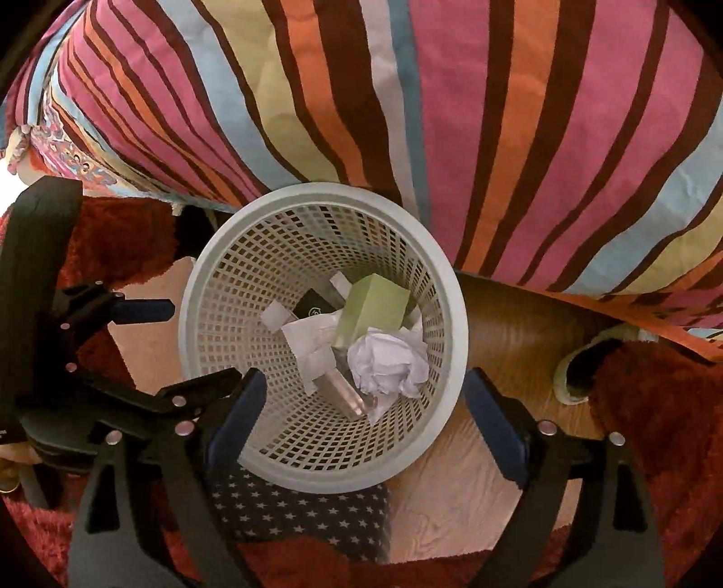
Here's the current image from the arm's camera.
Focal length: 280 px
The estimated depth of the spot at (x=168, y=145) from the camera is 17.7 centimetres.
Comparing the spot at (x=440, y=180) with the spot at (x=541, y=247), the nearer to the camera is the spot at (x=440, y=180).
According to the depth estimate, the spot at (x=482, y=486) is 33.3 centimetres from the camera.
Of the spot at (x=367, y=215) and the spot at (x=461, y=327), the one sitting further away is the spot at (x=367, y=215).
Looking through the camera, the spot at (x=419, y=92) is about 9.2 centimetres away.
